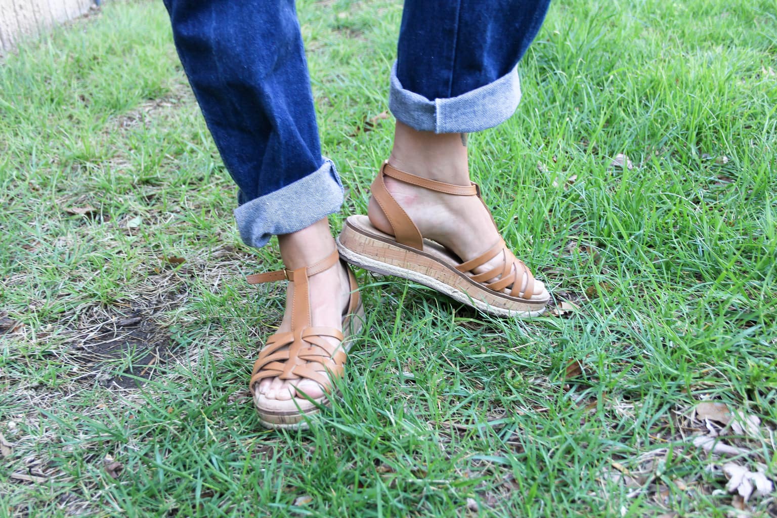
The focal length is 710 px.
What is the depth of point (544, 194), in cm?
97.4
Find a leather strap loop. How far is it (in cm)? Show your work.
Location: (430, 182)
Endpoints: (383, 171), (477, 193)
Apparent size = √((477 - 383)² + (193 - 171)²) = 97 px
Physical size ≈ 10.5 cm
Distance from the camera = focal length · physical size / apparent size = 710 · 10.5 / 97 = 76.9 cm
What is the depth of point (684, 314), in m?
0.78
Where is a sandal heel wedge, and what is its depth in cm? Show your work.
Location: (426, 268)
Endpoints: (340, 233), (541, 314)
Apparent size = √((541 - 340)² + (314 - 233)²) = 217 px
Physical size ≈ 24.4 cm
Distance from the camera = focal length · physical size / apparent size = 710 · 24.4 / 217 = 79.8 cm
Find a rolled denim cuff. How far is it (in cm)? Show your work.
Location: (457, 107)
Endpoints: (391, 112), (519, 101)
Apparent size = √((519 - 391)² + (112 - 101)²) = 128 px
Physical size ≈ 12.8 cm
Distance from the camera = focal length · physical size / apparent size = 710 · 12.8 / 128 = 71.0 cm
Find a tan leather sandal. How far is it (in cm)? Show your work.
Location: (438, 257)
Endpoints: (349, 217), (544, 307)
Apparent size = √((544 - 349)² + (307 - 217)²) = 215 px
Physical size ≈ 24.2 cm
Distance from the camera = focal length · physical size / apparent size = 710 · 24.2 / 215 = 79.9 cm
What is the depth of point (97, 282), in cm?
92.6
